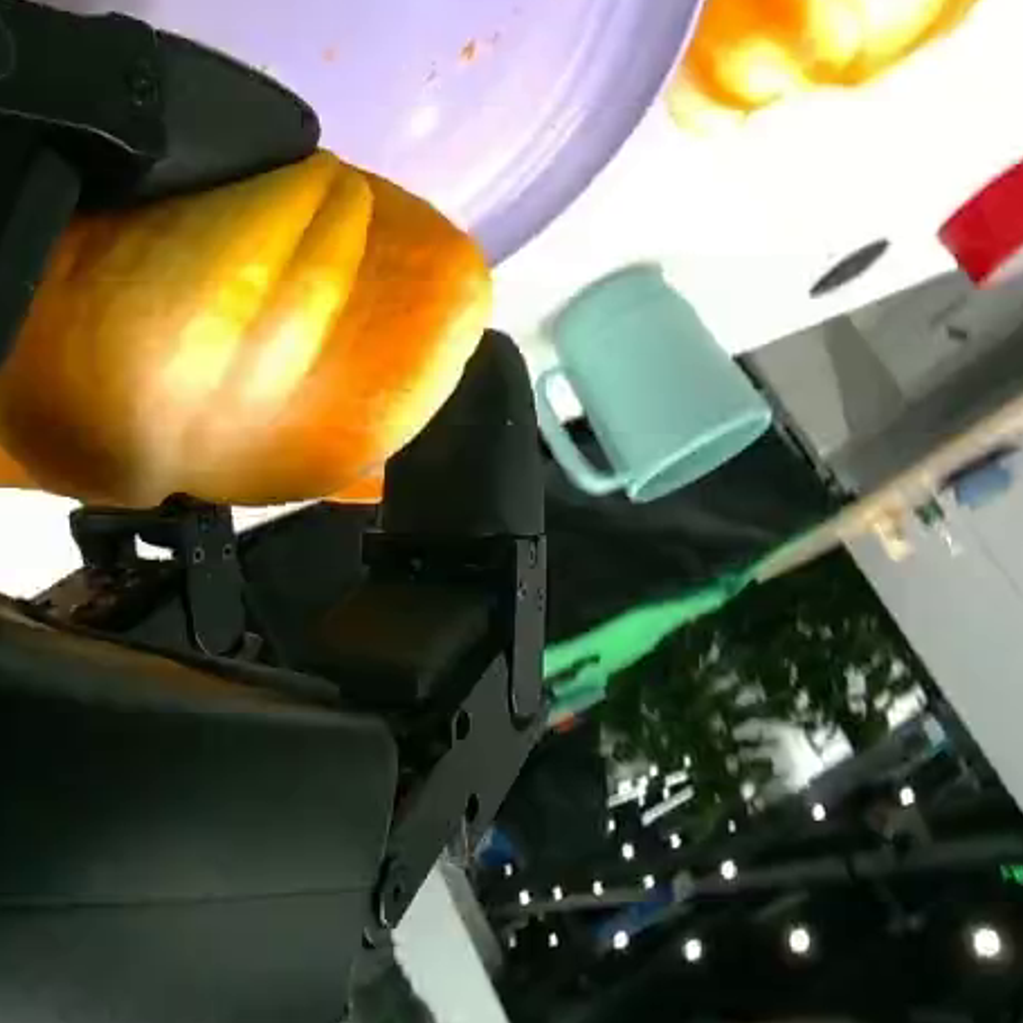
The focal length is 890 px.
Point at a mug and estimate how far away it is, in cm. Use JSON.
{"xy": [648, 399], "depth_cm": 40.2}
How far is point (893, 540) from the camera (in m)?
2.35
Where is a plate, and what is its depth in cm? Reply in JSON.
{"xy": [435, 70], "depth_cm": 24.3}
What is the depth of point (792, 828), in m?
4.58
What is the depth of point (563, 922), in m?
4.61
